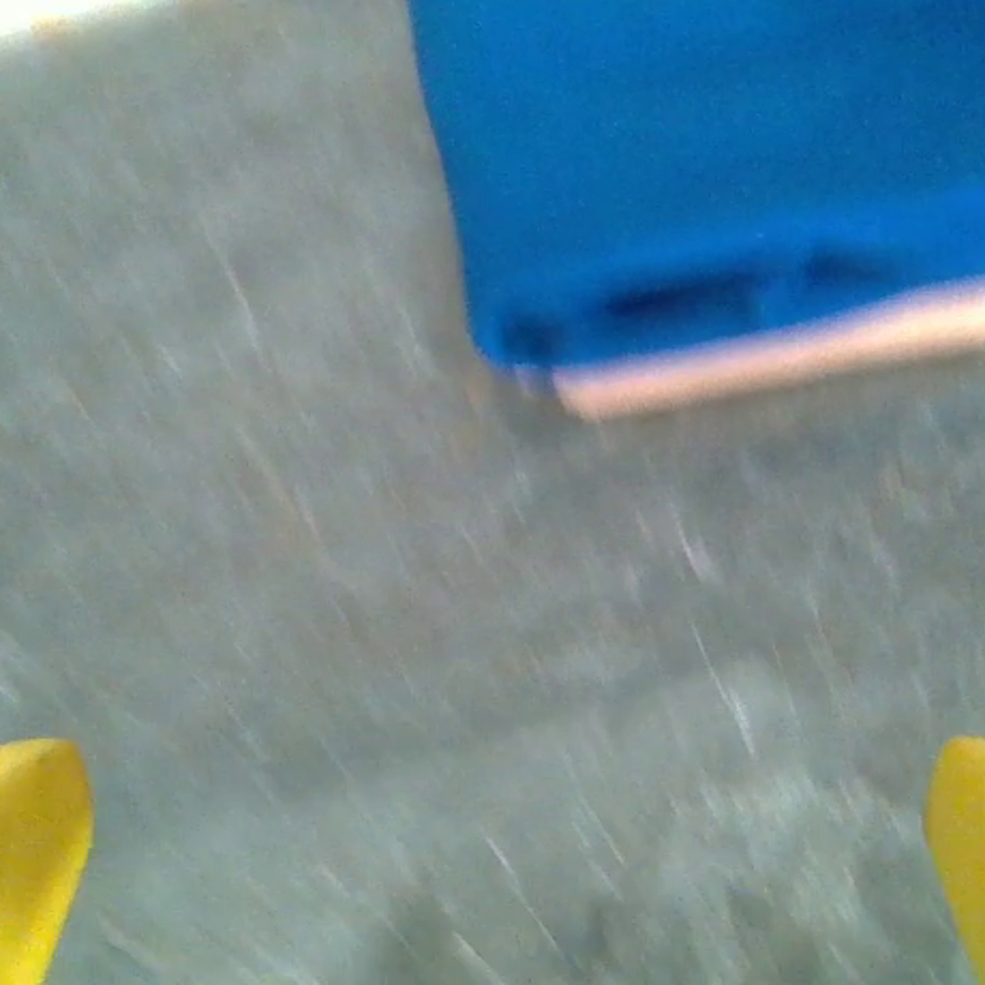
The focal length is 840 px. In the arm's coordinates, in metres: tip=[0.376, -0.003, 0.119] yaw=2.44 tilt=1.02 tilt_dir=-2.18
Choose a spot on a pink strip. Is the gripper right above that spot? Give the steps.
Pink strip: at (885, 343)
Going straight down, the gripper lands at: (579, 878)
Offset right in the image ≈ 0.092 m
Offset up in the image ≈ 0.136 m
Image right, in the arm's axes = (cos(yaw), sin(yaw)) = (cos(2.44), sin(2.44)) = (-0.764, 0.645)
Image up, in the arm's axes = (-sin(yaw), cos(yaw)) = (-0.645, -0.764)
Move = offset right × image right + offset up × image up = 0.092 × (-0.764, 0.645) + 0.136 × (-0.645, -0.764) = (-0.158, -0.045) m
New position = tip + move = (0.376, -0.003) + (-0.158, -0.045) = (0.218, -0.048) m
Distance to move = √((-0.158)² + (-0.045)²) = 0.164 m
Lined up (within 0.02 m)? 0.164 ≥ 0.02, so no
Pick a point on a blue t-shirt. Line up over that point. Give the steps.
Blue t-shirt: at (776, 129)
Going straight down, the gripper lands at: (579, 878)
Offset right in the image ≈ 0.062 m
Offset up in the image ≈ 0.170 m
Image right, in the arm's axes = (cos(yaw), sin(yaw)) = (cos(2.44), sin(2.44)) = (-0.764, 0.645)
Image up, in the arm's axes = (-sin(yaw), cos(yaw)) = (-0.645, -0.764)
Move = offset right × image right + offset up × image up = 0.062 × (-0.764, 0.645) + 0.170 × (-0.645, -0.764) = (-0.157, -0.090) m
New position = tip + move = (0.376, -0.003) + (-0.157, -0.090) = (0.219, -0.093) m
Distance to move = √((-0.157)² + (-0.090)²) = 0.181 m
Lined up already (within 0.02 m)? 0.181 ≥ 0.02, so no
